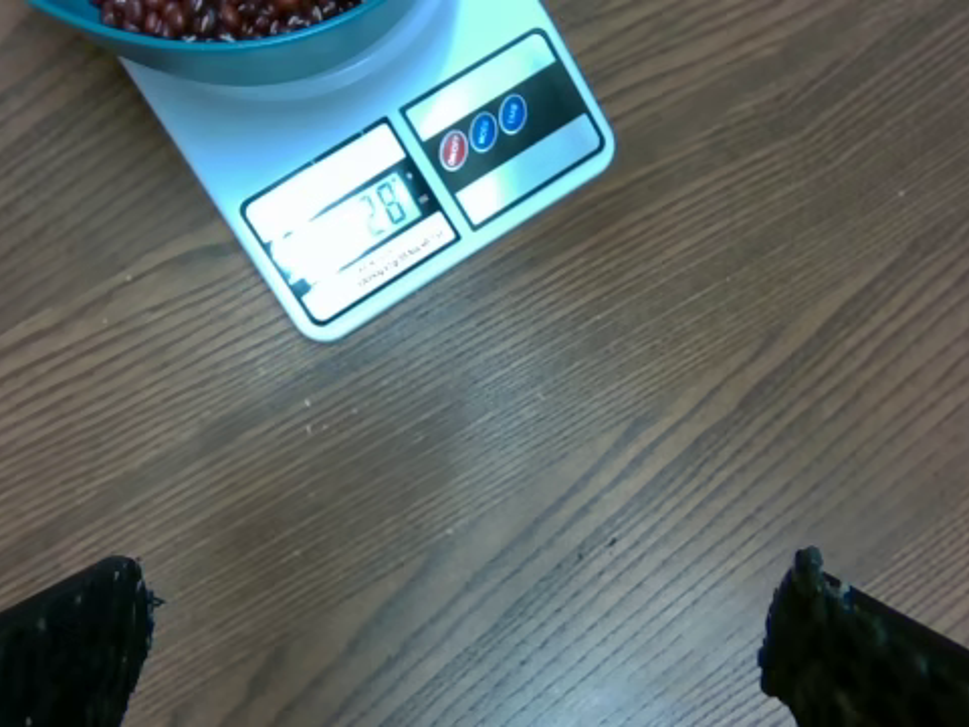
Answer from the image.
> If I'm the end effector, what's the offset to the white scale near (372, 164) from my fingertips (millimetres)?
38 millimeters left, 30 millimeters up and 194 millimeters forward to reach the white scale near (372, 164).
> If I'm the end effector, what's the offset to the bowl near (281, 59) from my fingertips (millimetres)?
59 millimeters left, 68 millimeters up and 157 millimeters forward to reach the bowl near (281, 59).
